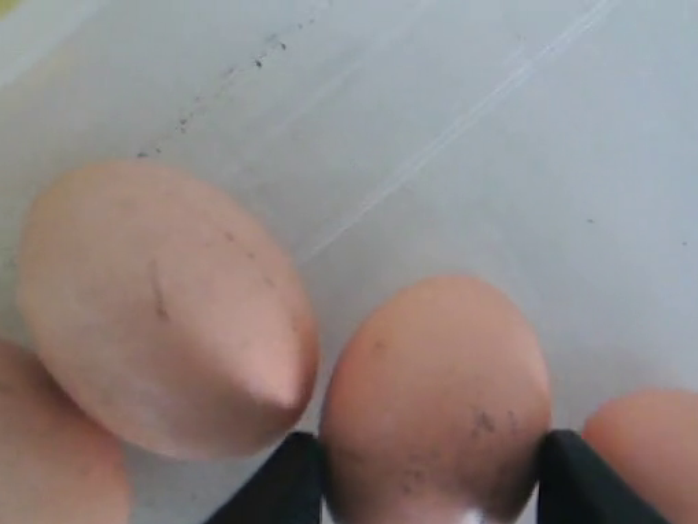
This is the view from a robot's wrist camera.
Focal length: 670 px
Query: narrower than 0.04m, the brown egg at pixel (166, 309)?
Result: no
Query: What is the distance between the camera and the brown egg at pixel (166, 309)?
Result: about 105mm
